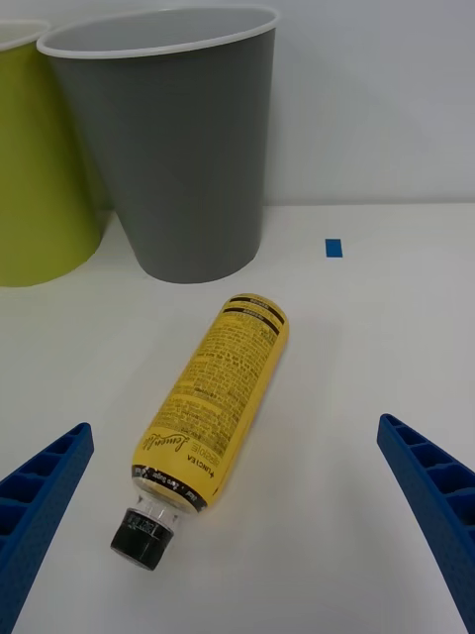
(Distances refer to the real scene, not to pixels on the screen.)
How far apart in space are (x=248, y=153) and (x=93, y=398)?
26.3 cm

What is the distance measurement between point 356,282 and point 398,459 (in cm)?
32.4

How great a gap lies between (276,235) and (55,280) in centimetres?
27.6

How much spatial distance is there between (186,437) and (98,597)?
11.2 cm

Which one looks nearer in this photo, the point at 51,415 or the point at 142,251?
the point at 51,415

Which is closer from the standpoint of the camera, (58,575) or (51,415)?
(58,575)

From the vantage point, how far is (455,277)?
1.371 ft

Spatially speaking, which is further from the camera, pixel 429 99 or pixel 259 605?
pixel 429 99

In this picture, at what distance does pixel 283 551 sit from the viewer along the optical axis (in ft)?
0.809

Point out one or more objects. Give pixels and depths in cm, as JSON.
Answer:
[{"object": "gray bin", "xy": [178, 150], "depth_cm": 32.2}, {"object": "bottle", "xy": [208, 411], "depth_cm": 25.4}]

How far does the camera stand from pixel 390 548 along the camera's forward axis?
244 millimetres

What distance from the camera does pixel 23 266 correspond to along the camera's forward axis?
1.431 feet

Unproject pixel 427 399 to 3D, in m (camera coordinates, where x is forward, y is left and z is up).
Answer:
(0.316, -0.159, -0.065)

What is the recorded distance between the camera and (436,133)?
47.0cm

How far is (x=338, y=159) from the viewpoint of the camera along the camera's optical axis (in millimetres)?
504

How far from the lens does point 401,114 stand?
1.504 feet

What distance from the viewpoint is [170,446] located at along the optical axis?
0.237 meters

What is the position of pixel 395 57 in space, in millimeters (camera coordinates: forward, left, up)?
(419, -177, 285)
